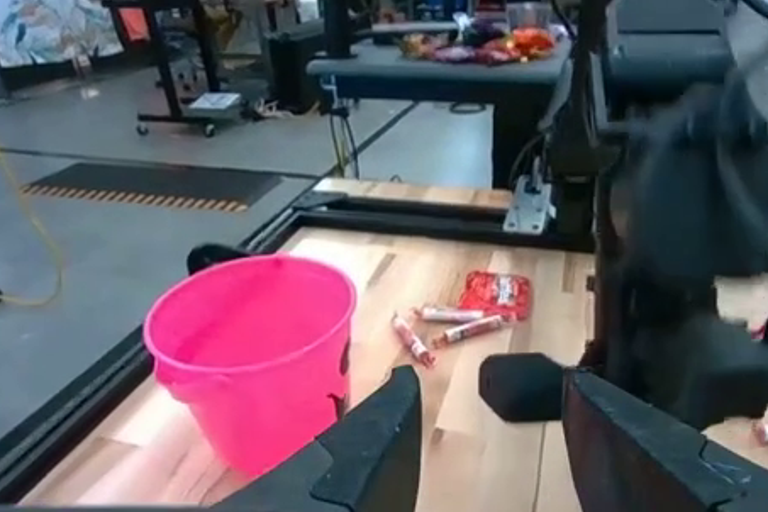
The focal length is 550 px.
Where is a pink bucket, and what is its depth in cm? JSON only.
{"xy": [248, 324], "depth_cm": 46.2}
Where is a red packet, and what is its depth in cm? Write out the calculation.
Pixel: (497, 294)
Edges: (464, 288), (529, 299)
Apparent size = sqrt((529 - 464)^2 + (299 - 288)^2) = 66 px
Physical size: about 7.3 cm
Distance from the camera = focal length * physical size / apparent size = 550 * 7.3 / 66 = 60.8 cm
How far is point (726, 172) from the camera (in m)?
0.209
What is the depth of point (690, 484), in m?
0.063
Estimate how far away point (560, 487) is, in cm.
39.4
